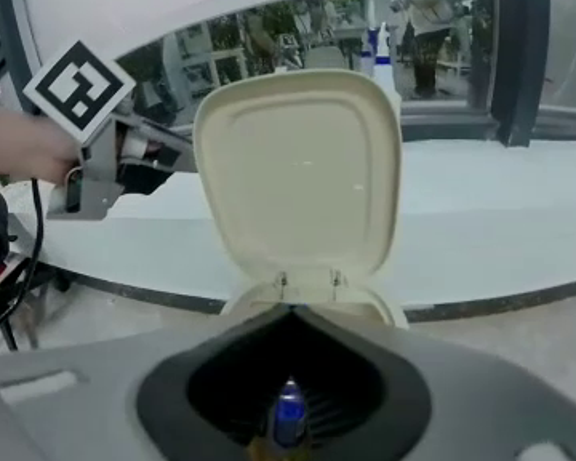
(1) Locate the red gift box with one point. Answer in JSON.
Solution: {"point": null}
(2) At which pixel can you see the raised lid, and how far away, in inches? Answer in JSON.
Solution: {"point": [301, 170], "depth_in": 8.6}
